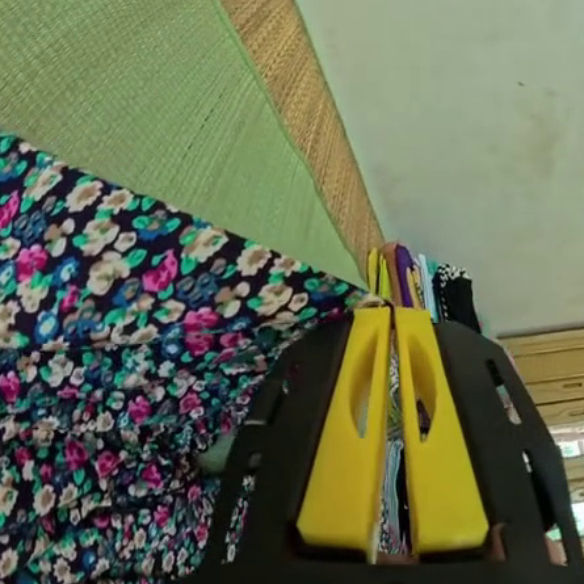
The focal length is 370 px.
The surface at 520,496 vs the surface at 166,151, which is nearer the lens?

The surface at 520,496.

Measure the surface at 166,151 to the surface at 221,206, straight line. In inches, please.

3.2 in or so.

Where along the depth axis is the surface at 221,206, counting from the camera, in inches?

That's 13.7 in.

